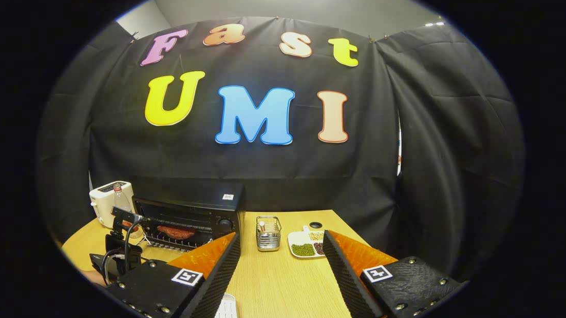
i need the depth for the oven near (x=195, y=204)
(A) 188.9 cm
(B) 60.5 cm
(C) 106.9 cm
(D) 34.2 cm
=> (D)
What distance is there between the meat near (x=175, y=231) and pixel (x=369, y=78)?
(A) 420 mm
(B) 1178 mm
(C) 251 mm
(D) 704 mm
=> (B)
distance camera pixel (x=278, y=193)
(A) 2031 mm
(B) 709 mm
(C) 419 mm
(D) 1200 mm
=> (B)
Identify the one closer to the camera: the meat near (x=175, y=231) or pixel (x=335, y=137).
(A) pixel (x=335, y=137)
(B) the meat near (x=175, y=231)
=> (B)
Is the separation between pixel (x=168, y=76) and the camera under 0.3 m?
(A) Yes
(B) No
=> (B)
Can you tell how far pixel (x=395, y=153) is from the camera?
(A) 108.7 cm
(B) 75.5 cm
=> (B)
